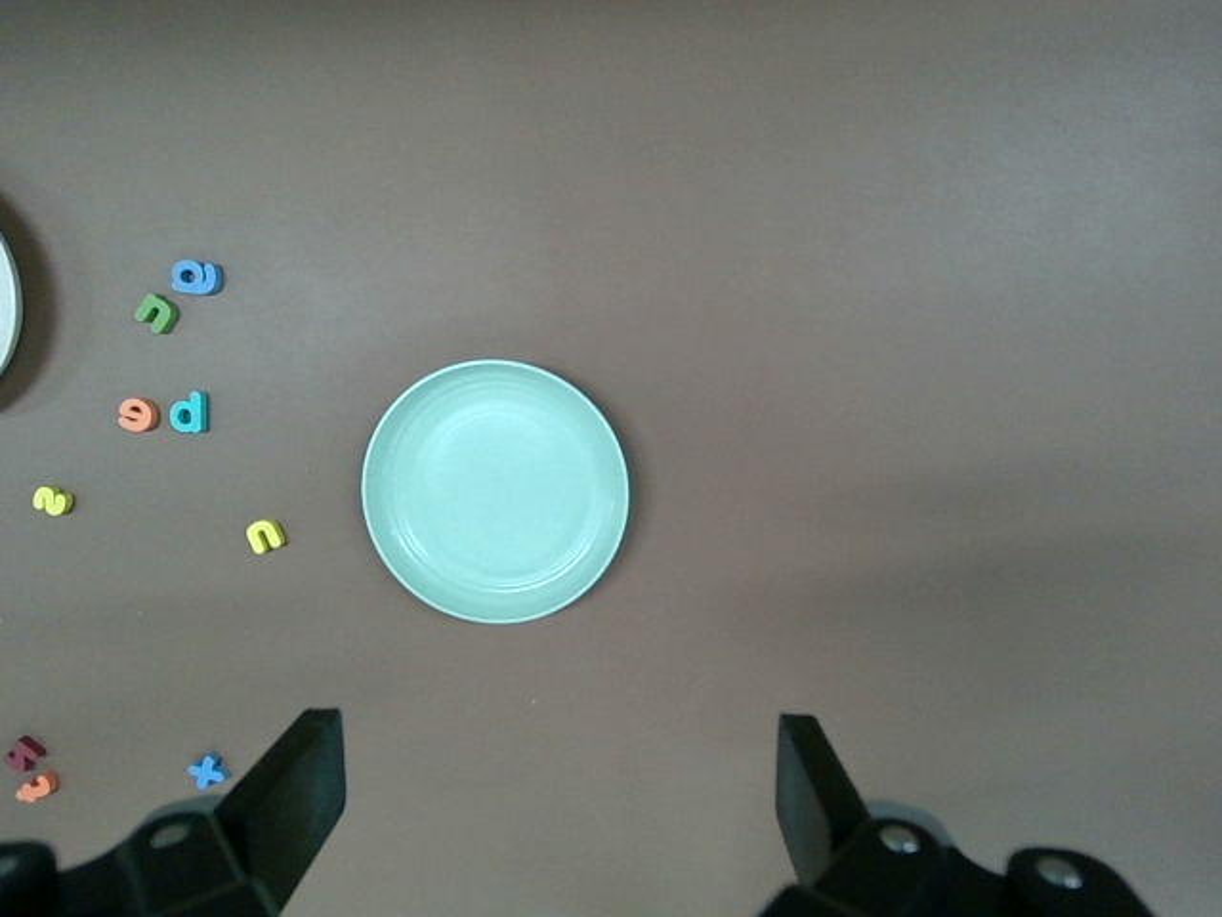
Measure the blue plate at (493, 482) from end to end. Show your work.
Real span ≈ 19.8 cm
Edge pixels: (363, 491), (629, 491)
Span in the image = 629 - 363 = 266 px
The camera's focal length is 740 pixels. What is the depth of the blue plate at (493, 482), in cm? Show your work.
Distance = focal length × real span / span in the image = 740 × 19.8 / 266 = 55.1 cm
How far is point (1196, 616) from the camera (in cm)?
57.2
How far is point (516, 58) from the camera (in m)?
0.527
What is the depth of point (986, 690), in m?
0.585
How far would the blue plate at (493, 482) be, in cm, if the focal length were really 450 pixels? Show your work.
Distance = focal length × real span / span in the image = 450 × 19.8 / 266 = 33.5 cm
